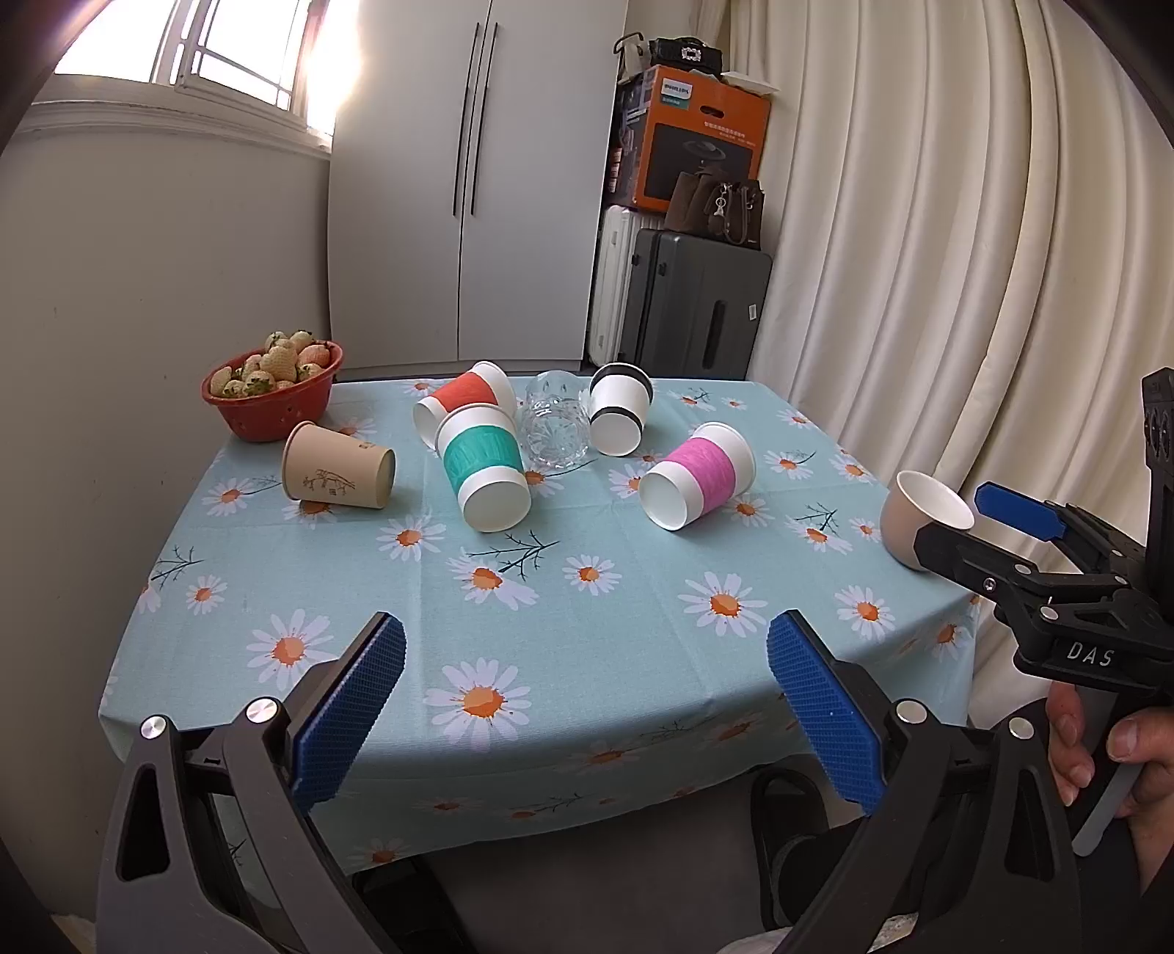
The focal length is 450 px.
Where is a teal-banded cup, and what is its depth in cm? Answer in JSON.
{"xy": [478, 452], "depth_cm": 34.3}
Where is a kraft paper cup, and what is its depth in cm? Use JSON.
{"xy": [328, 465], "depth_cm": 32.4}
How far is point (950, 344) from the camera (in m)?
0.68
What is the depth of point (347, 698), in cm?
7.6
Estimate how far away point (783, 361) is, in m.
1.29
